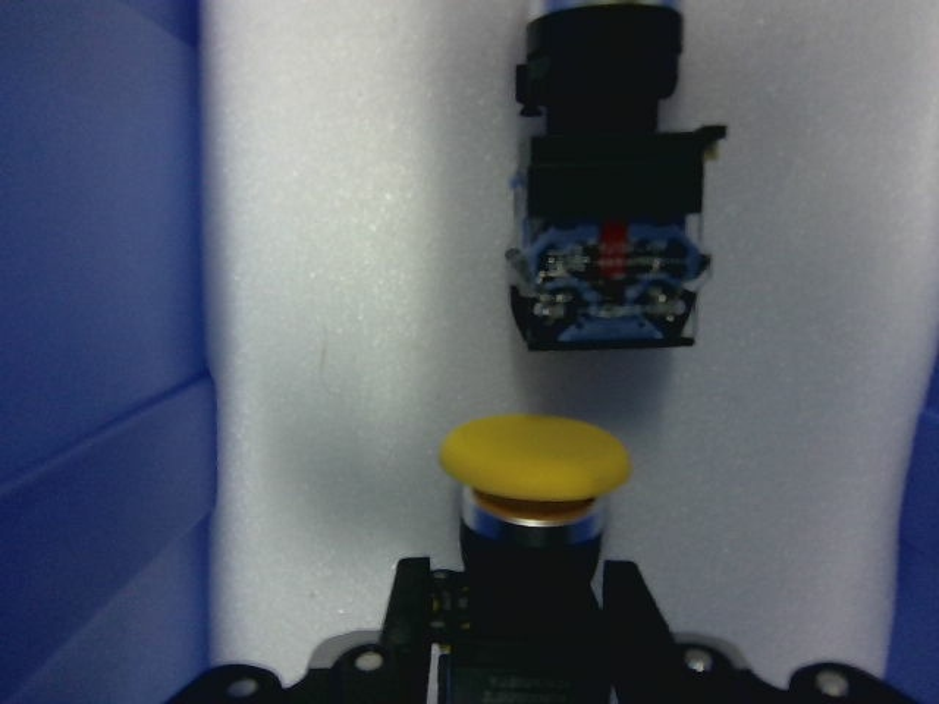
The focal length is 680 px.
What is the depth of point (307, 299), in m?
0.156
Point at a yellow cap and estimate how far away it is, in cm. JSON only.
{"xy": [530, 458], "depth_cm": 13.3}
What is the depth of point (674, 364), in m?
0.160
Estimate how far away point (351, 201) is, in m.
0.152
